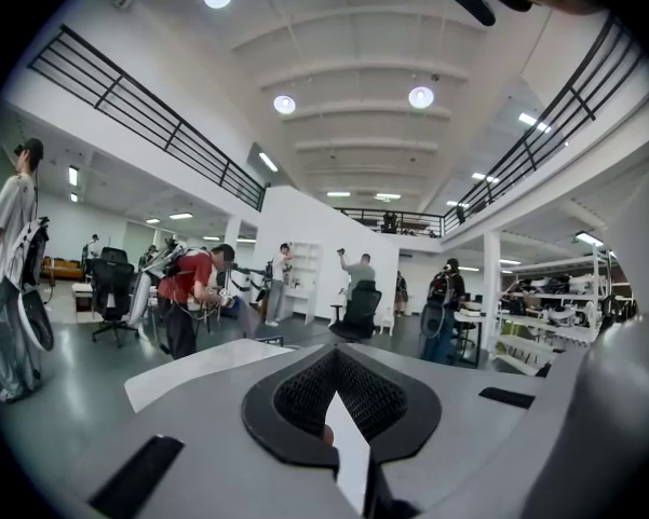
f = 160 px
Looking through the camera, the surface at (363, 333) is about 1.98 metres away.
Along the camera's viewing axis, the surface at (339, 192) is 7.90 metres out.
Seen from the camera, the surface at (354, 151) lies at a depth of 5.51 metres.
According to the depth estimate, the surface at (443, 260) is 5.32 metres from the camera.
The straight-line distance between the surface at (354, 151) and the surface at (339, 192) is 2.52 metres.
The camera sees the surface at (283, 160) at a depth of 5.31 metres.
